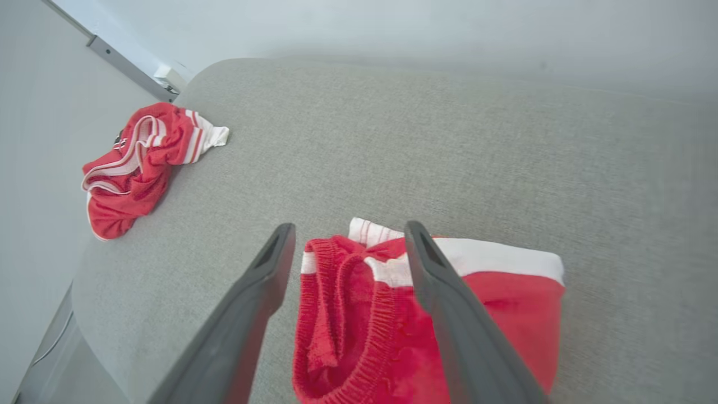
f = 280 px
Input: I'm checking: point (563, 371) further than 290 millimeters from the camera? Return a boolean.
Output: False
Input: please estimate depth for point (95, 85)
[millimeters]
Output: Approximately 772 millimeters.
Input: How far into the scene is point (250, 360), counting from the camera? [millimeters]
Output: Approximately 68 millimeters.
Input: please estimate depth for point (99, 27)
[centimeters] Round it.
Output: Approximately 75 centimeters.
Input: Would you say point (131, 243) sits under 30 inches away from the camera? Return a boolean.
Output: True
